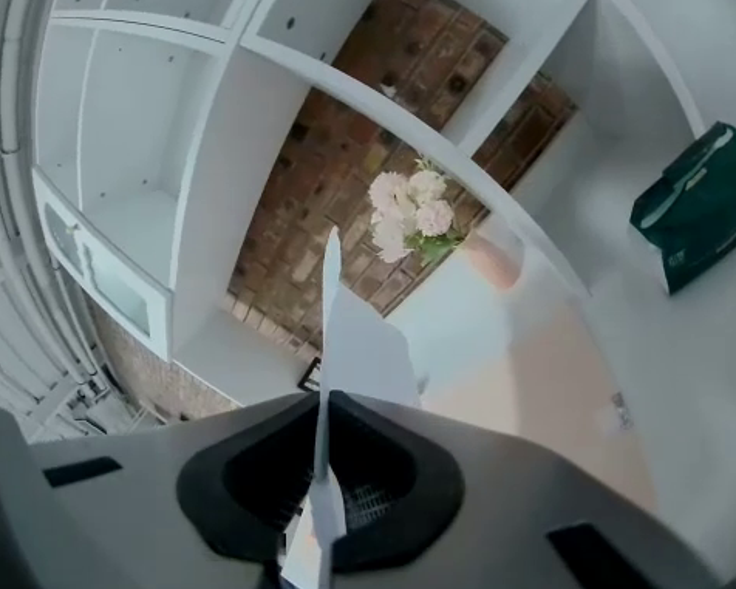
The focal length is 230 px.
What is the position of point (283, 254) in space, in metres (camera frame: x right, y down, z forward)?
(-0.240, -0.115, 0.633)

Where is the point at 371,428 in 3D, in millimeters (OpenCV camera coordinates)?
(2, 49, 80)

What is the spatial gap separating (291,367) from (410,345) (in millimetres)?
401

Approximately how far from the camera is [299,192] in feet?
1.731

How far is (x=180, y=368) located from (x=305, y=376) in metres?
1.170

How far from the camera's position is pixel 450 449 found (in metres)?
0.065

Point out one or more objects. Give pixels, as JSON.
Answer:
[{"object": "shelves", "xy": [223, 48]}]

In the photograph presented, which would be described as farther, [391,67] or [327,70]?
[391,67]

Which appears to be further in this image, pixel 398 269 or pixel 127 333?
pixel 127 333

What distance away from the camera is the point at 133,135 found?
296 millimetres

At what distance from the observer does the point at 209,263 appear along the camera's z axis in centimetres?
43.1

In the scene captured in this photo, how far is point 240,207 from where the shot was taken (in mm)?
419

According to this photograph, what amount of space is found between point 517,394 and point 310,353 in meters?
0.722

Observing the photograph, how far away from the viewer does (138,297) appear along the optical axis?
1.245ft

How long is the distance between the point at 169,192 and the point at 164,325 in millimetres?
391

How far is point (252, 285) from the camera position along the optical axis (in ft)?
2.349

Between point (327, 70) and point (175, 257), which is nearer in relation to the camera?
point (327, 70)

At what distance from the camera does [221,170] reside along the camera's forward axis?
0.278 metres
